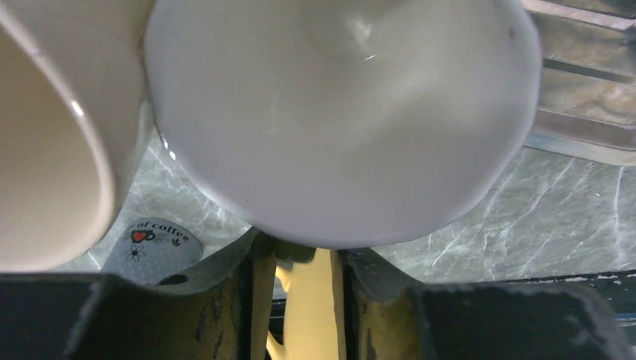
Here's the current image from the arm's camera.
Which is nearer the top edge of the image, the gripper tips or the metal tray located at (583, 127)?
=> The metal tray located at (583, 127)
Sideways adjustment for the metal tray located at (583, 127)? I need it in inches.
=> Right 6.1 inches
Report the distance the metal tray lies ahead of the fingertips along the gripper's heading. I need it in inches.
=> 2.3 inches
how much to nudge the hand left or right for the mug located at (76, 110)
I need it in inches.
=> Left 1.1 inches
